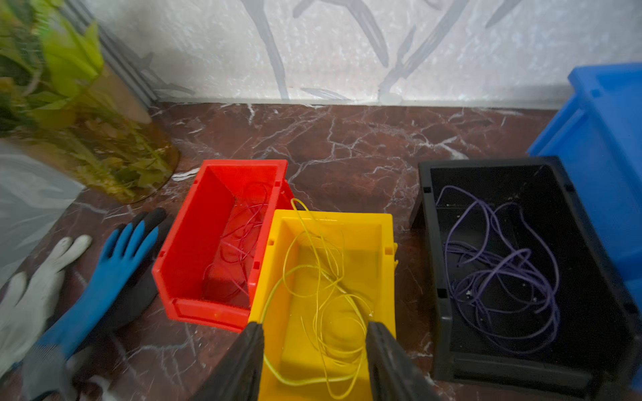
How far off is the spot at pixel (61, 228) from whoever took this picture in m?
0.412 metres

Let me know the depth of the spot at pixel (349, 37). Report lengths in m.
0.368 metres

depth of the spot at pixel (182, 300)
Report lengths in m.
0.251 metres

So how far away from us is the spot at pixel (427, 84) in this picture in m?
0.390 metres

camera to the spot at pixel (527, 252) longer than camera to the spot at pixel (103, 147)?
no

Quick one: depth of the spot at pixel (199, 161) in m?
0.426 metres

